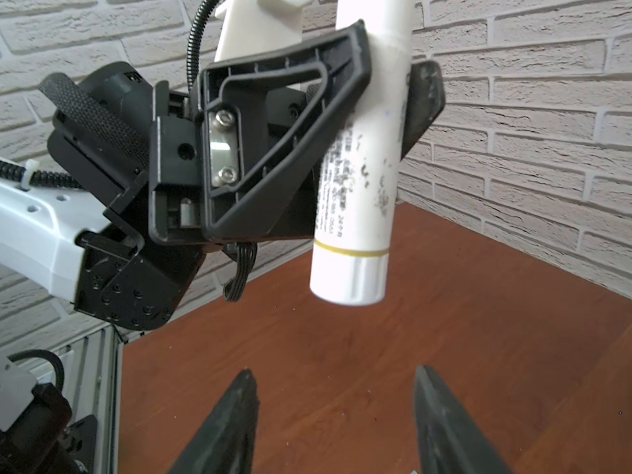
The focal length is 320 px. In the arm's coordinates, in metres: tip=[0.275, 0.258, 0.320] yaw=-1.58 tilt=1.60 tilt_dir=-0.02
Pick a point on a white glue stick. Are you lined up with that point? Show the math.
White glue stick: pixel (358, 185)
Where the gripper would land, going straight down: below the picture
Gap right in the picture ≈ 0.019 m
Gap up in the picture ≈ 0.021 m
Picture right, in the arm's axes = (cos(yaw), sin(yaw)) = (cos(-1.58), sin(-1.58)) = (-0.009, -1.000)
Picture up, in the arm's axes = (-sin(yaw), cos(yaw)) = (1.000, -0.009)
Move = gap right × picture right + gap up × picture up = 0.019 × (-0.009, -1.000) + 0.021 × (1.000, -0.009) = (0.021, -0.019) m
New position = tip + move = (0.275, 0.258) + (0.021, -0.019) = (0.296, 0.239) m
Distance to move = √(0.021² + (-0.019)²) = 0.028 m
Lined up (within 0.02 m)? 0.028 ≥ 0.02, so no
